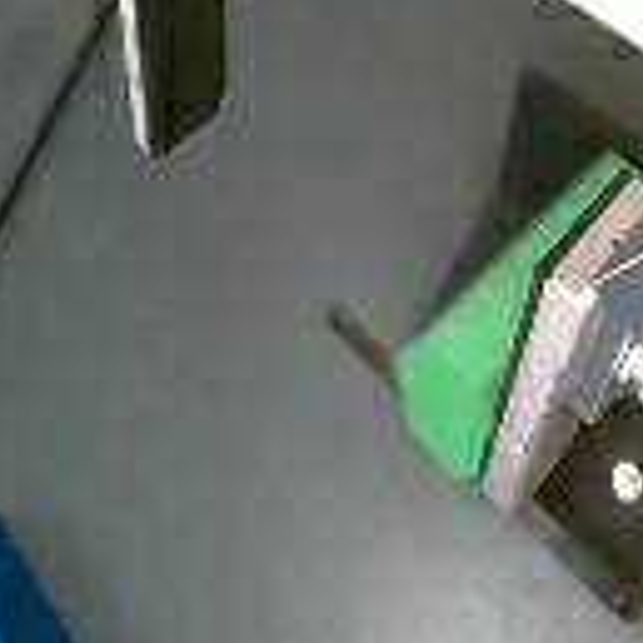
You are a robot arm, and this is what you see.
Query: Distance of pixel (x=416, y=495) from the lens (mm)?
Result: 330
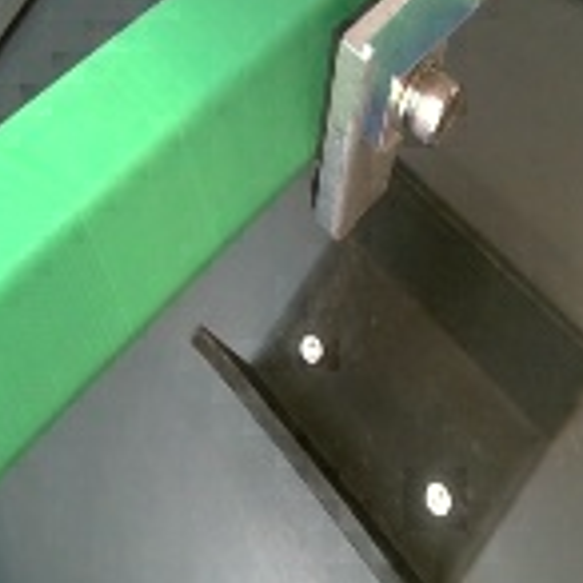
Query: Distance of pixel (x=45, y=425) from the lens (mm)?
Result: 119
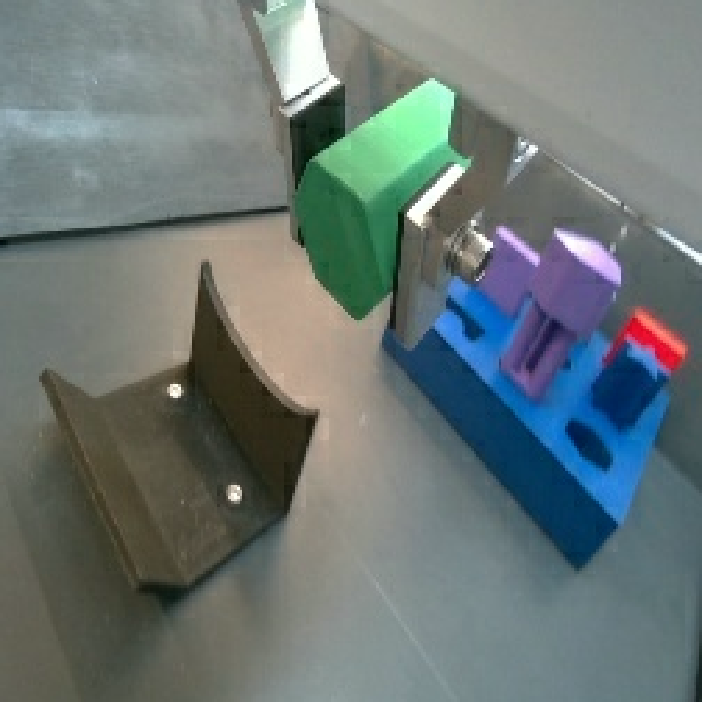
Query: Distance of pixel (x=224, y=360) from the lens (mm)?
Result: 296
